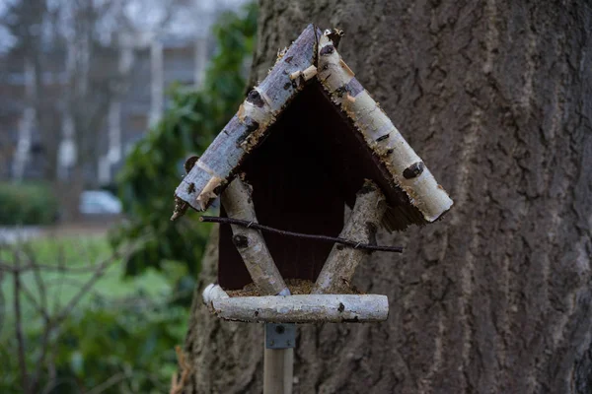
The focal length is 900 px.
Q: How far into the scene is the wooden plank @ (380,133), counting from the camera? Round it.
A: It's about 0.77 metres away.
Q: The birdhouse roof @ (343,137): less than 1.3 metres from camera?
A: Yes.
